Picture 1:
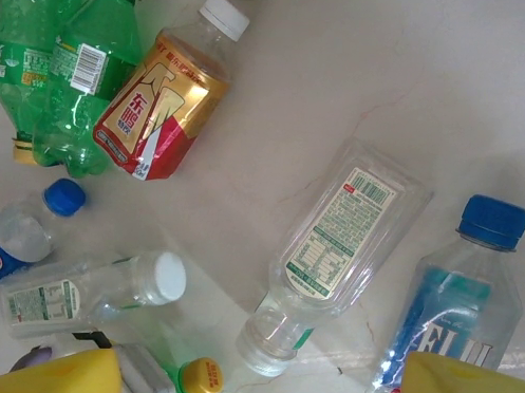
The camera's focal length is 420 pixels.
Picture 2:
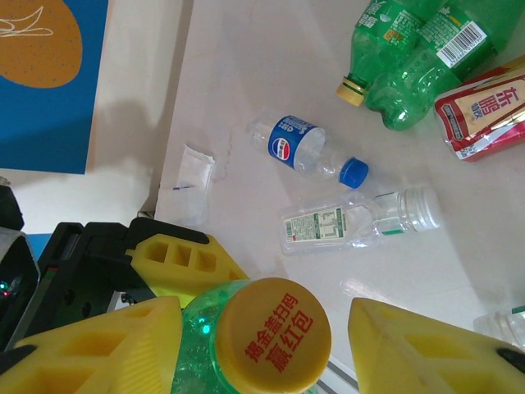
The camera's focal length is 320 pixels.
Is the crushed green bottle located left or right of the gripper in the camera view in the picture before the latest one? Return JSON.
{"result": "left"}
